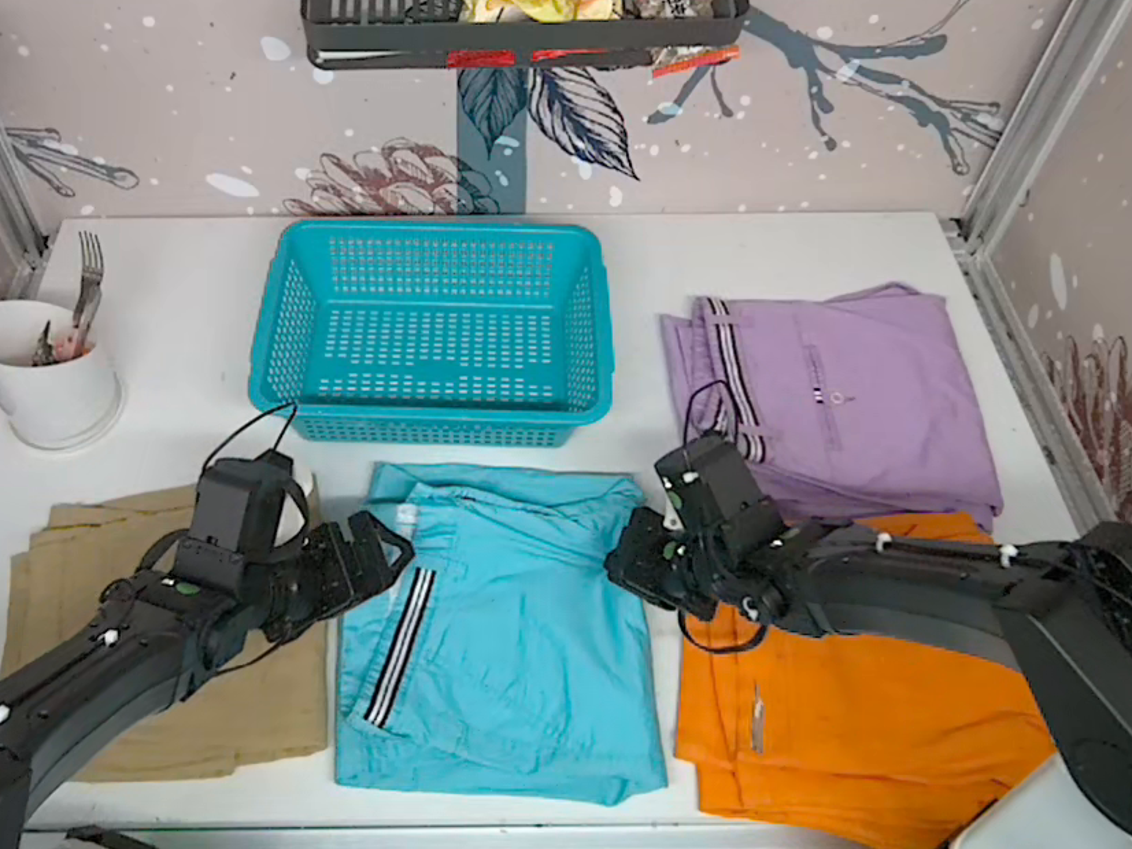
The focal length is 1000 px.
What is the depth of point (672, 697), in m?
0.869
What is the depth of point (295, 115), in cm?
117.1
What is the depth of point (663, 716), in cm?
86.0
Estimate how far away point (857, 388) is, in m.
1.060
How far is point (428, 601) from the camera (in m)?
0.902
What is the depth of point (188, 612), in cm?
63.8
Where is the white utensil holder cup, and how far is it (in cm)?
(0, 340), 101.7 cm
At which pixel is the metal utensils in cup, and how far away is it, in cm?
(74, 340), 102.0 cm
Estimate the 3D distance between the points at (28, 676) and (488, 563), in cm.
47.7
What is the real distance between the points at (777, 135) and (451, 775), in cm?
80.8
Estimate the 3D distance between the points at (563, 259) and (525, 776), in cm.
53.2
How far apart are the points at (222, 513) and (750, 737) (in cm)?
47.5
